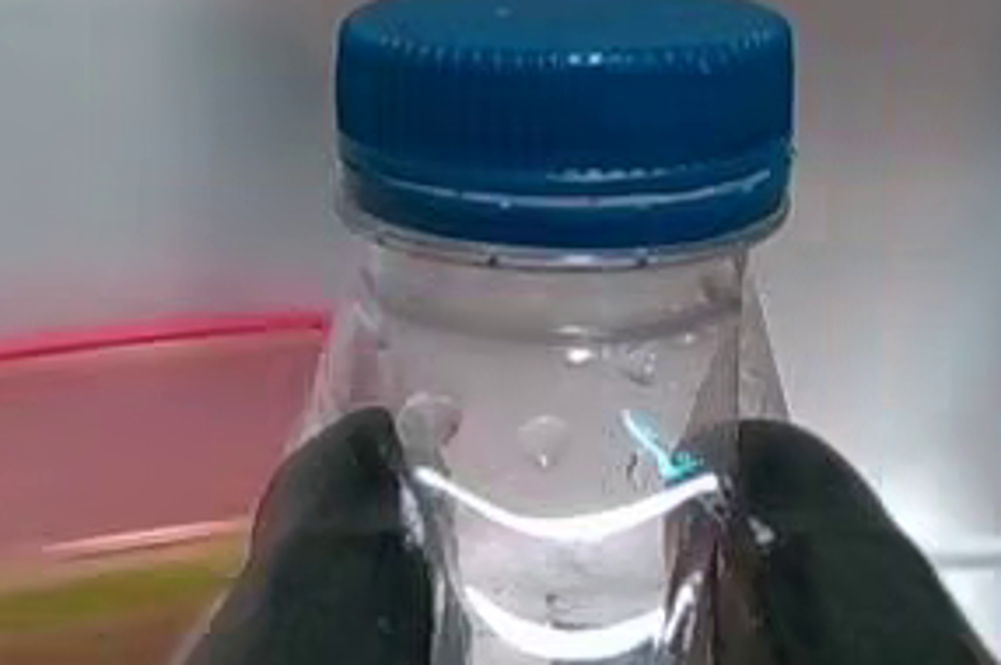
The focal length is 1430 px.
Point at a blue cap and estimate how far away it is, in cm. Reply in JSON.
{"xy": [568, 106], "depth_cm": 7.6}
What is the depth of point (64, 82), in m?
0.274
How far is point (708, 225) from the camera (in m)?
0.082
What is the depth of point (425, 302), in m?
0.086
